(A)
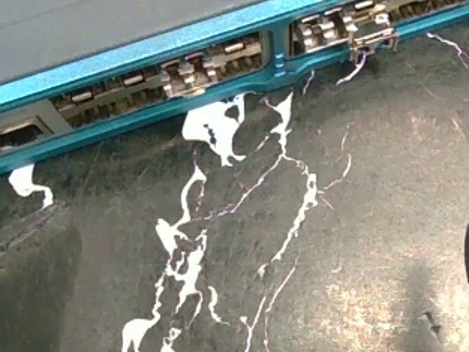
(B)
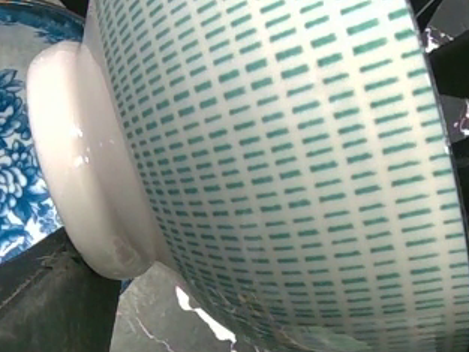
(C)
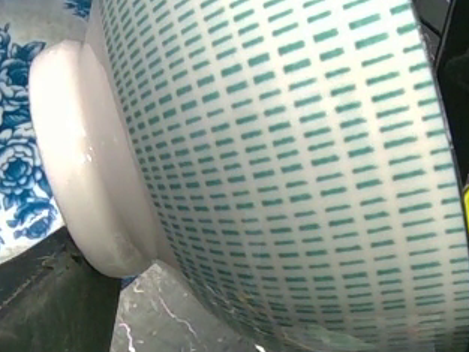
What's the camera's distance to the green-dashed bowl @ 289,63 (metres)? 0.082 m
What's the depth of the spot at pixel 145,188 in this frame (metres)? 0.102 m
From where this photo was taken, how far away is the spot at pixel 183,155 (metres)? 0.092 m
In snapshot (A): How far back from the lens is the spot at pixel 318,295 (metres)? 0.179 m
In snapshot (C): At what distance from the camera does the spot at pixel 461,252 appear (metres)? 0.086 m
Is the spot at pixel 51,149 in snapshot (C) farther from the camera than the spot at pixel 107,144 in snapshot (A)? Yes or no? no
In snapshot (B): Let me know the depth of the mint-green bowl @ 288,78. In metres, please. 0.081 m
